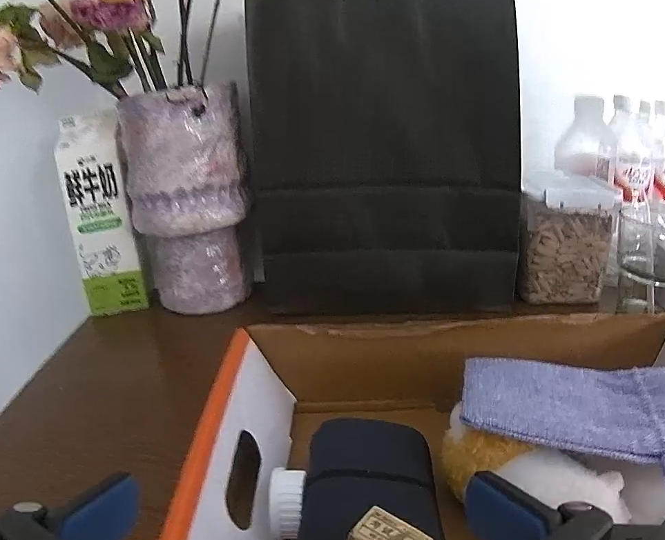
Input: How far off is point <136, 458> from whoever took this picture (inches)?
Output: approximately 12.9 in
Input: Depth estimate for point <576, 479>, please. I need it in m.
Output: approximately 0.217 m
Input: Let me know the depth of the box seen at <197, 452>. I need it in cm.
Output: approximately 22.6 cm
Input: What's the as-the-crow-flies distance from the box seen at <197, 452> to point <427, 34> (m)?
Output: approximately 0.401 m
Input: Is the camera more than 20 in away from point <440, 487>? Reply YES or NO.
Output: NO
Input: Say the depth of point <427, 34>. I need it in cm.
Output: approximately 43.7 cm
